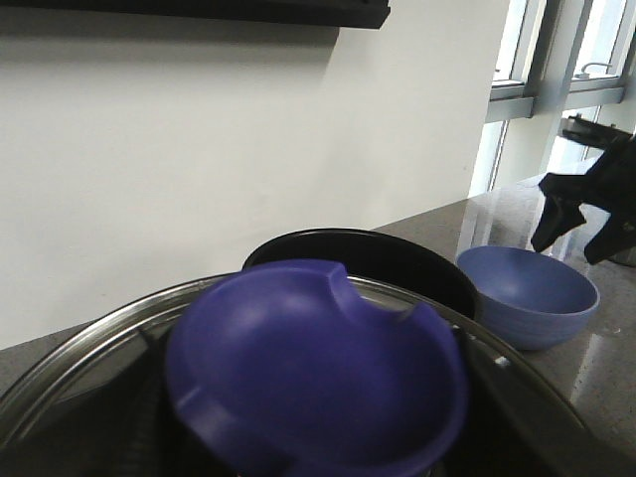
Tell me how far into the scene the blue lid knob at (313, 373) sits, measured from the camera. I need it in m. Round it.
0.10

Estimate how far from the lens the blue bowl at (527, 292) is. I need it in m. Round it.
0.59

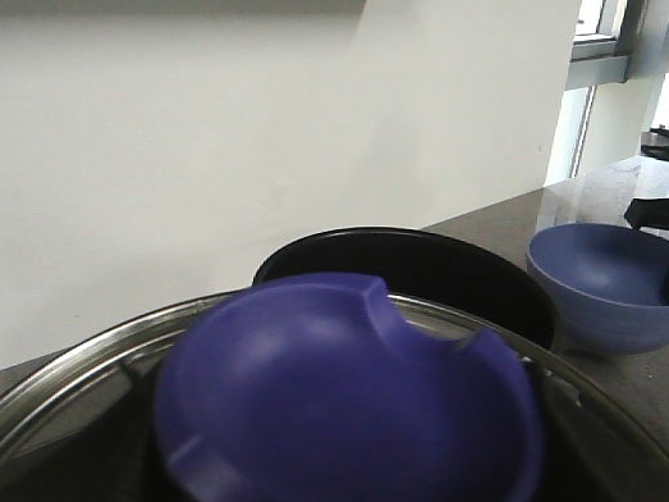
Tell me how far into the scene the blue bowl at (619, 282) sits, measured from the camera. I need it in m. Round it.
0.58

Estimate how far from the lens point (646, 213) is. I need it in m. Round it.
0.50

